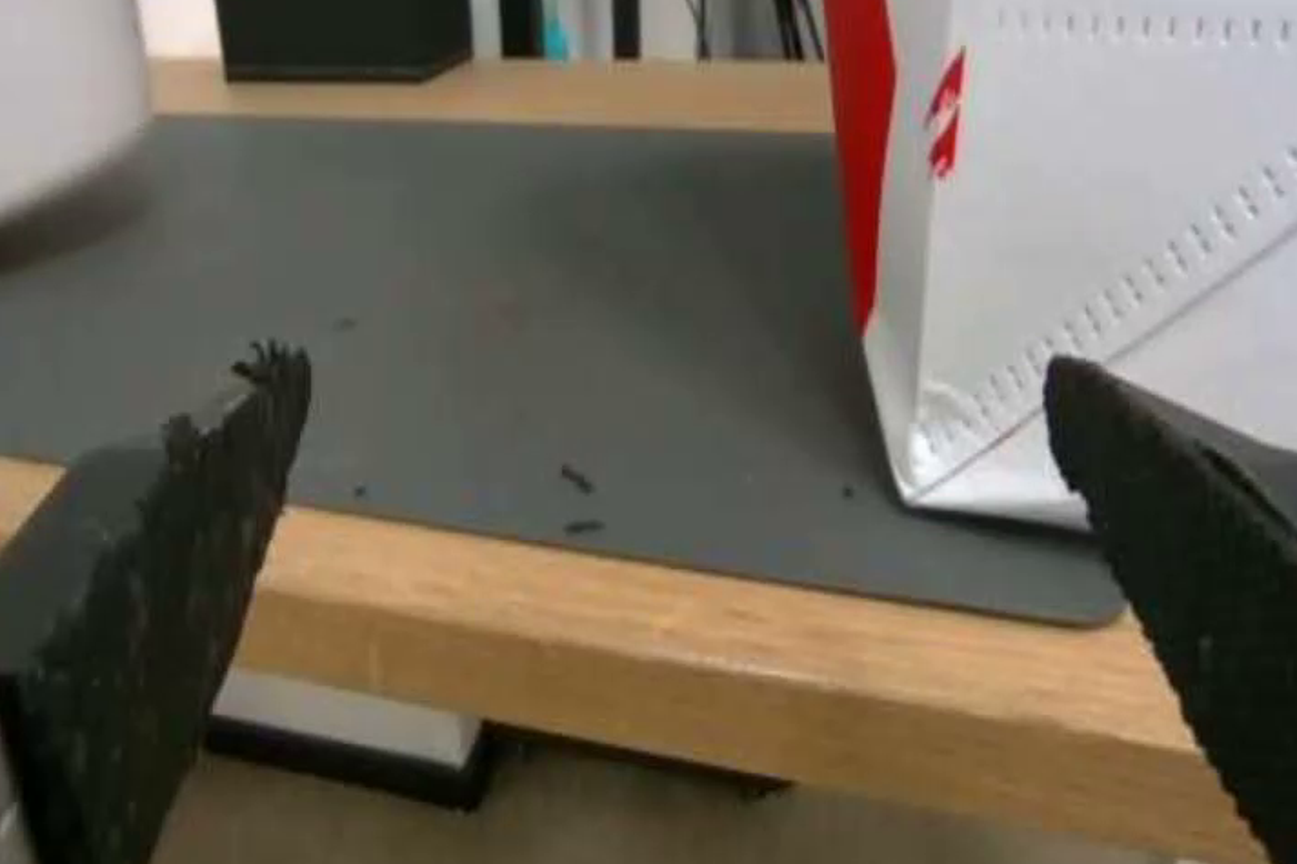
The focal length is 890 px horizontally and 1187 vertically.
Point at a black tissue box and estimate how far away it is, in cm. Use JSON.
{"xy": [361, 4], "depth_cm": 77.1}
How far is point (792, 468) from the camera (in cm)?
27.1
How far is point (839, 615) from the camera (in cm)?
22.0
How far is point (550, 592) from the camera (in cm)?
23.4
